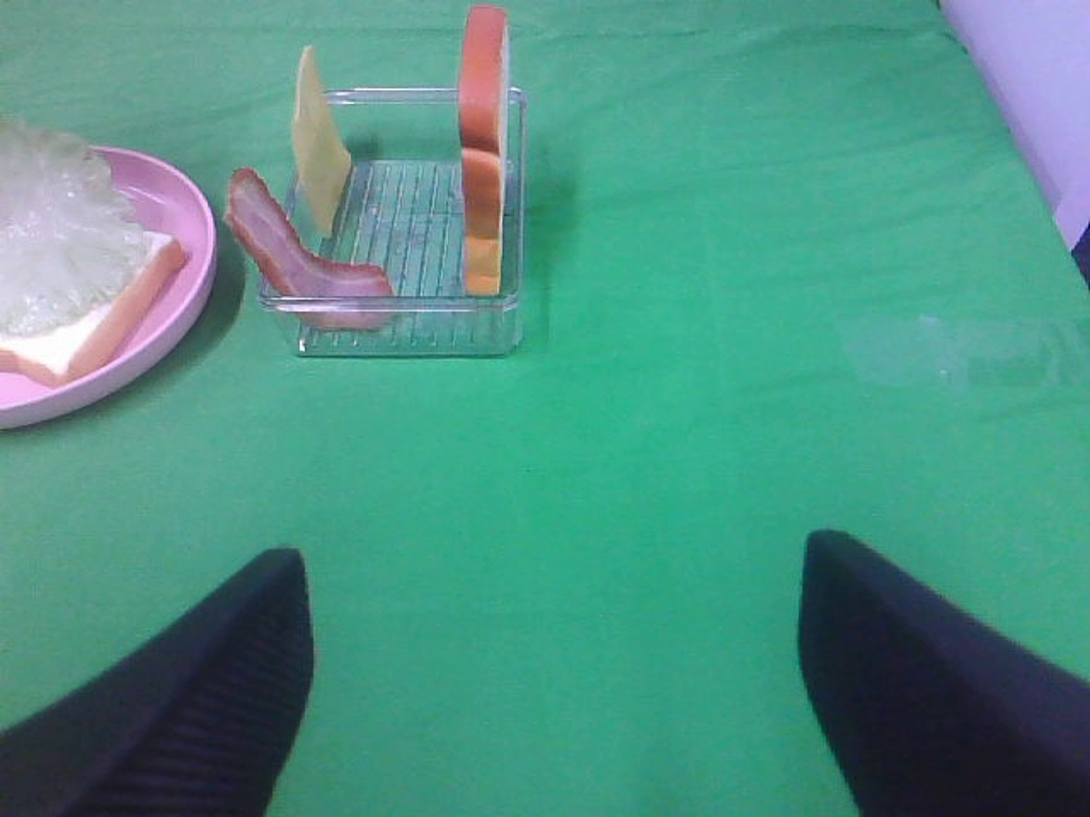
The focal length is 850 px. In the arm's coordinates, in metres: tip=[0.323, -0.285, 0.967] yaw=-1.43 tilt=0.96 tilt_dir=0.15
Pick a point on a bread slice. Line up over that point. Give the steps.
Bread slice: pixel (65, 353)
Going straight down, the gripper lands: below the image
Error right in the image: about -0.238 m
Error up in the image: about 0.217 m
Image right, in the arm's axes = (cos(yaw), sin(yaw)) = (cos(-1.43), sin(-1.43)) = (0.140, -0.990)
Image up, in the arm's axes = (-sin(yaw), cos(yaw)) = (0.990, 0.140)
Move = error right * image right + error up * image up = -0.238 * (0.140, -0.990) + 0.217 * (0.990, 0.140) = (0.182, 0.266) m
Goal = tip + move = (0.323, -0.285) + (0.182, 0.266) = (0.505, -0.019) m
Length of the move = sqrt(0.182^2 + 0.266^2) = 0.322 m
Lined up already (within 0.02 m)? 0.322 >= 0.02, so no
